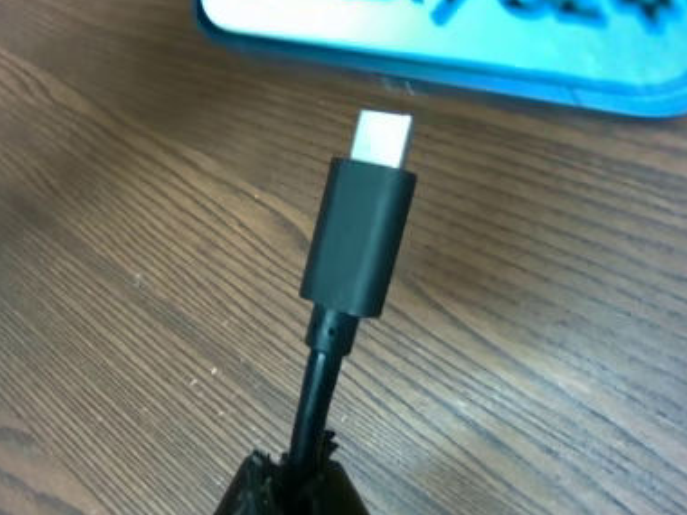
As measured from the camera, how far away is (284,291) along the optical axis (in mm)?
272

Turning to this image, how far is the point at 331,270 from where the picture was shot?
0.09 meters

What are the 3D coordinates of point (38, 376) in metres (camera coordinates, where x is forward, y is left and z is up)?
(0.286, 0.155, -0.061)

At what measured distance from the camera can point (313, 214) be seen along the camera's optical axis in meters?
0.28

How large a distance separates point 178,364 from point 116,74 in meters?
0.18

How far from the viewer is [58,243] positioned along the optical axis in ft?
1.02

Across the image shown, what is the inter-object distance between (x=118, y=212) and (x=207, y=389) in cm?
11.2

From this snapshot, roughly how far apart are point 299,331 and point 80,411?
0.379 ft

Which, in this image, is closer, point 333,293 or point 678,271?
point 333,293

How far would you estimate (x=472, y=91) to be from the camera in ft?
0.94

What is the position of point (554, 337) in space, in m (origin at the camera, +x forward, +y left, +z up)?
(0.240, -0.084, -0.032)

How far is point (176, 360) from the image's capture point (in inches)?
10.73

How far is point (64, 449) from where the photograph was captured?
27.0 cm

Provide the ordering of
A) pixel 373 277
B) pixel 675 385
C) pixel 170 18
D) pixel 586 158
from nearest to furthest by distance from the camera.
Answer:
pixel 373 277
pixel 675 385
pixel 586 158
pixel 170 18

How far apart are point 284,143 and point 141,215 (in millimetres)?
84

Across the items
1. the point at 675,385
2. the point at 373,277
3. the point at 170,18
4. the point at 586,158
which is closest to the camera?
the point at 373,277

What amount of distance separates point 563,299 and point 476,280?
35 millimetres

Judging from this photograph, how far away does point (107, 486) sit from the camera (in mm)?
259

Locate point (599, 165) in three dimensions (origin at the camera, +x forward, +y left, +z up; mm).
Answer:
(261, -110, 39)

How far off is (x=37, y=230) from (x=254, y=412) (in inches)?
6.61

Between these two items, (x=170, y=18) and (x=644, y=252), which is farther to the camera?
(x=170, y=18)

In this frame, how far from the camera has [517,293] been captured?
0.25 m

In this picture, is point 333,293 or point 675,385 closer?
point 333,293
